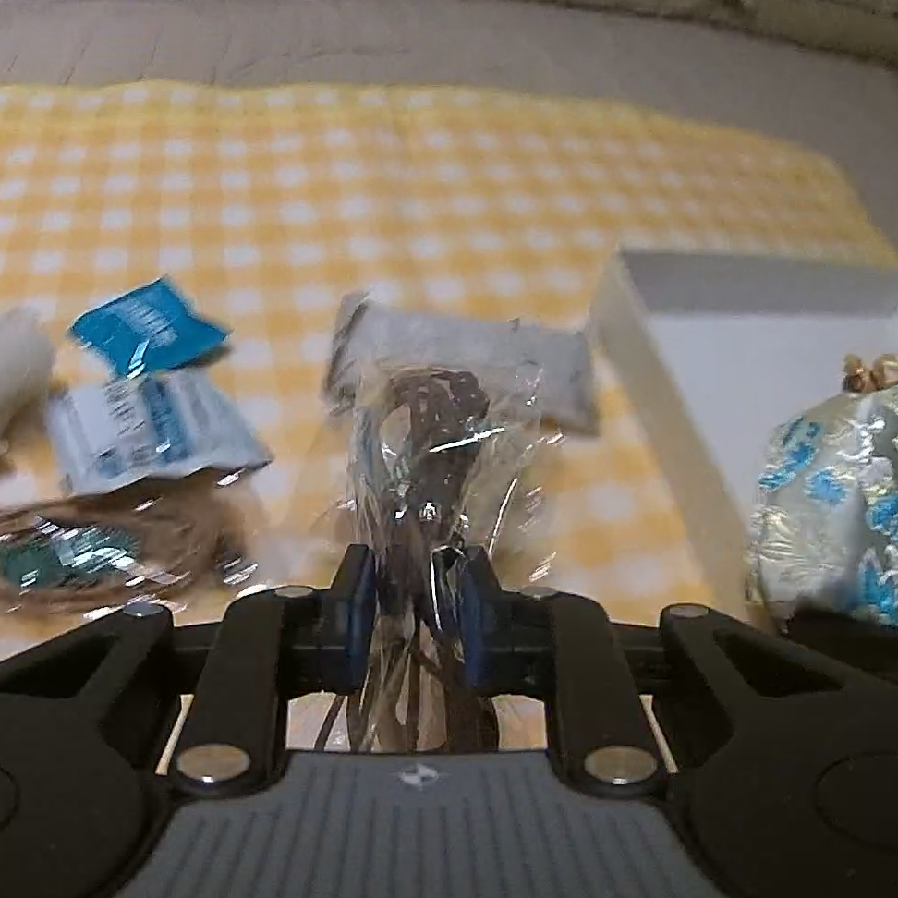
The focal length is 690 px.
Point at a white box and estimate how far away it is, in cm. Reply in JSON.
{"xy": [719, 350], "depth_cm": 39.9}
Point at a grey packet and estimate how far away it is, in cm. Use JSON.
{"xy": [370, 333], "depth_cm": 34.0}
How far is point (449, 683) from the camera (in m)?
0.138
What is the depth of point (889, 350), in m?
0.439
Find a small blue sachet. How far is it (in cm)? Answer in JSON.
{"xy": [149, 330], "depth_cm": 32.1}
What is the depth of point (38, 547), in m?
0.235
